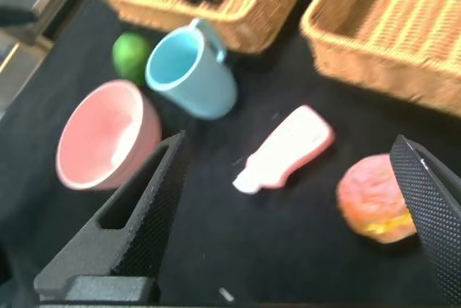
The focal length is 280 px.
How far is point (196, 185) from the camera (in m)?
0.355
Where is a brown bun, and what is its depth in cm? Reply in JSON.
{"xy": [369, 195], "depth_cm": 21.9}
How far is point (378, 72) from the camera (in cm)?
27.4
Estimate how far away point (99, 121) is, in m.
0.415
